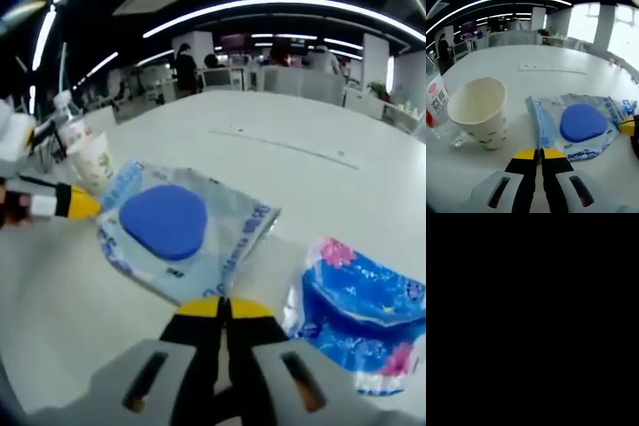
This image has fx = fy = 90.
Quick check: how far is the flat packet near (580,124) from the point at (509,51), in meters? Answer: 0.596 metres.
0.05 metres — is the cup near (480,111) closer than that to the camera? Answer: No.
Farther one, the flat packet near (580,124) or the point at (509,51)? Answer: The point at (509,51).
At what distance from the camera does the point at (510,99) appear, in meters? Answer: 0.200 metres.
